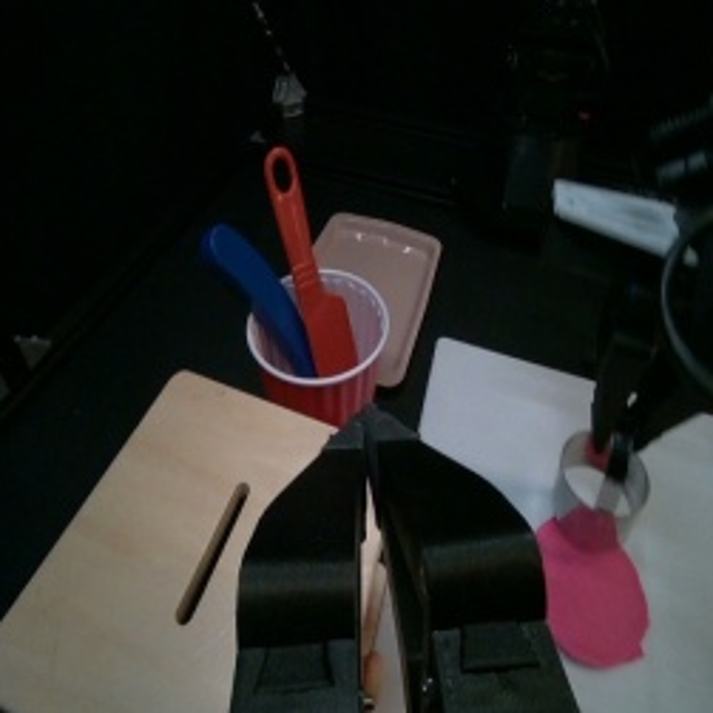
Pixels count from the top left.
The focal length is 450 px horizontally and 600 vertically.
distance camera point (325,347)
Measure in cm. Around 34 cm
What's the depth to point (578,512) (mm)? Around 329 mm
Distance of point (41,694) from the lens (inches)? Around 6 in
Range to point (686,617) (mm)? Around 313 mm
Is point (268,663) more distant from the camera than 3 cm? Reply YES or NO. YES
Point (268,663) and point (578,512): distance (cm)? Around 32 cm
